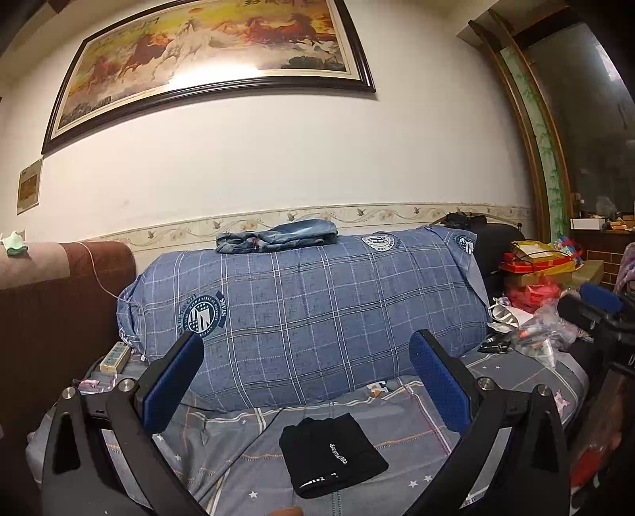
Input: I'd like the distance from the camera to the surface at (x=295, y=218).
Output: 981 millimeters
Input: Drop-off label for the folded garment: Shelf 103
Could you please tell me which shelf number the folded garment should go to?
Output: Shelf 103
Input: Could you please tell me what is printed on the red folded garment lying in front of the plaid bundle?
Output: The folded garment is actually black, and it has a small line of white lettering on it.
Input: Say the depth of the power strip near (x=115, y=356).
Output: 526 millimeters
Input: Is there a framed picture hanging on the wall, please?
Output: Yes, a large framed picture hangs on the wall.
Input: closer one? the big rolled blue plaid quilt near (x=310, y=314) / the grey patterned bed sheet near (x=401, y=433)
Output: the grey patterned bed sheet
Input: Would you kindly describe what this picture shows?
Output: Two gripper jaws with blue pads reach toward a bed holding folded clothing and a large blue plaid bundle, with a framed painting of horses on the wall above and assorted bags and items to the right.
